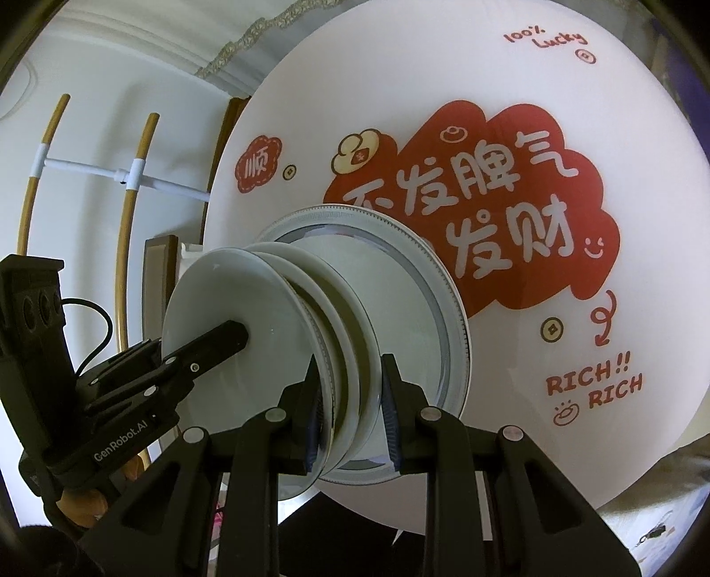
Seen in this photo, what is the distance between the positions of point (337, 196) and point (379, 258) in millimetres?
80

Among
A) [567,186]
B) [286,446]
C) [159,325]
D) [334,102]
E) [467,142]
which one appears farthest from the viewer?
[159,325]

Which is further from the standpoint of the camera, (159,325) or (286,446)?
(159,325)

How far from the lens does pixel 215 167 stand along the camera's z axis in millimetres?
1436

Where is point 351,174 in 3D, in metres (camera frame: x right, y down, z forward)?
(0.005, -0.103, 0.215)

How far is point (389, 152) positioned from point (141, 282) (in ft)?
4.79

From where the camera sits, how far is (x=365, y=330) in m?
0.12

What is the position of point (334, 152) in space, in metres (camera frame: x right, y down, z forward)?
(-0.010, -0.130, 0.223)

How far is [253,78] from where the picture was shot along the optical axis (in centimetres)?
114.4

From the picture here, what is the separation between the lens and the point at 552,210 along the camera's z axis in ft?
0.46

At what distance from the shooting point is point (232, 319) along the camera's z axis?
6.10 inches

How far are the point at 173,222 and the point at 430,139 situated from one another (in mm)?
1518

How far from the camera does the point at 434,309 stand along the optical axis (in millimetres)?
157

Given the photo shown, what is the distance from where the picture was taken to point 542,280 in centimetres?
14.8

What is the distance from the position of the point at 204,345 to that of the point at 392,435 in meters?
0.12

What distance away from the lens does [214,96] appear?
1.28m

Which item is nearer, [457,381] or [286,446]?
[286,446]

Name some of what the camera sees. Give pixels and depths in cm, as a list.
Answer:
- large plate (417, 329): 16.8 cm
